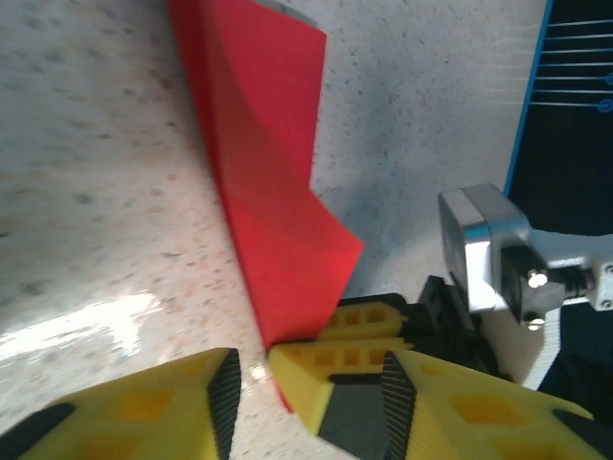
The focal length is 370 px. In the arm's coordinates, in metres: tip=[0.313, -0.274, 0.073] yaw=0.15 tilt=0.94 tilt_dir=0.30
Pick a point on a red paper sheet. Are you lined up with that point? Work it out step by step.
Red paper sheet: pixel (252, 59)
Where the gripper would land if lowered straight down: (168, 290)
Offset right in the image ≈ 0.042 m
Offset up in the image ≈ 0.075 m
Image right, in the arm's axes = (cos(yaw), sin(yaw)) = (cos(0.15), sin(0.15)) = (0.989, 0.149)
Image up, in the arm's axes = (-sin(yaw), cos(yaw)) = (-0.149, 0.989)
Move = offset right · image right + offset up · image up = 0.042 · (0.989, 0.149) + 0.075 · (-0.149, 0.989) = (0.030, 0.080) m
Goal = tip + move = (0.313, -0.274) + (0.030, 0.080) = (0.343, -0.194) m
Distance to move = √(0.030² + 0.080²) = 0.085 m
Lined up (within 0.02 m)? 0.085 ≥ 0.02, so no
